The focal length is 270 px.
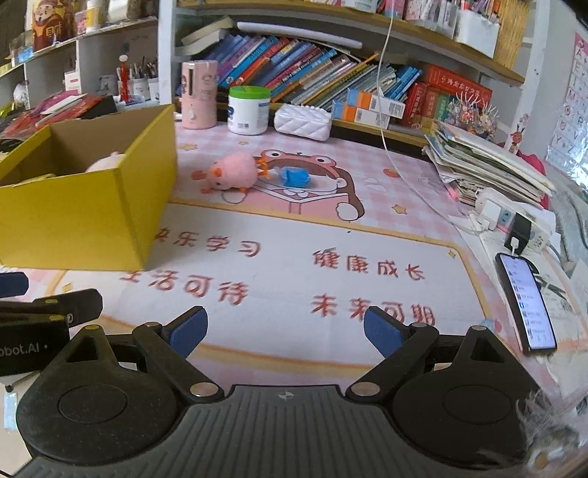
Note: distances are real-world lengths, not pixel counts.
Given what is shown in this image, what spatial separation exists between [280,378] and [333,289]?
109 mm

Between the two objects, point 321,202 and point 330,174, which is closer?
point 321,202

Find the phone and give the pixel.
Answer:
(526, 298)

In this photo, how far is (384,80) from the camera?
23.04 inches

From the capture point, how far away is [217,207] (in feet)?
1.170

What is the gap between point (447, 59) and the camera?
609 millimetres

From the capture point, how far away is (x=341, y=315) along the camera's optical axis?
0.251 m

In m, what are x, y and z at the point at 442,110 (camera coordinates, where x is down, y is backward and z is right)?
(-0.394, -0.641, 0.468)

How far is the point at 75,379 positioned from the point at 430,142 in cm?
65.4

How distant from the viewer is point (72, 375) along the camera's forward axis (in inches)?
1.94

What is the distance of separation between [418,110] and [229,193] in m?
0.609

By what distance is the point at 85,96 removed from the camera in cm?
60.7

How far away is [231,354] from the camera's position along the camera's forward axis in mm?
210

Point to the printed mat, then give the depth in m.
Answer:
(294, 265), 0.295 m

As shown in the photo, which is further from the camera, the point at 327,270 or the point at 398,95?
the point at 398,95

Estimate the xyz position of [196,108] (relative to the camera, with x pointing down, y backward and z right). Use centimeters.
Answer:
(-30.6, -54.4, -19.8)

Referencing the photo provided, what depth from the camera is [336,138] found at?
2.030 ft

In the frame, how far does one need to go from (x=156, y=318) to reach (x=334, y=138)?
1.833ft

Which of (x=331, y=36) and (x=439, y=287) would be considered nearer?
(x=439, y=287)
